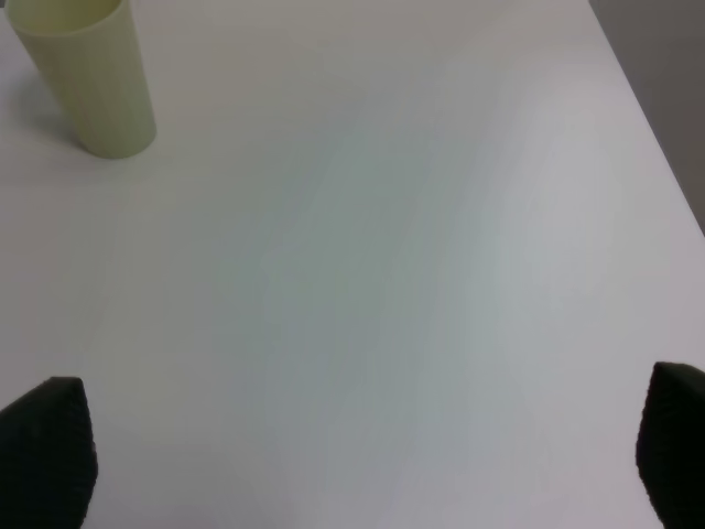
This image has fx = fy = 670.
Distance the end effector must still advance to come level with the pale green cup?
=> Around 272 mm.
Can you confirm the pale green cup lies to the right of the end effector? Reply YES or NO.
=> NO.
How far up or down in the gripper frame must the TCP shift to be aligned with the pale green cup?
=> 27 mm up.
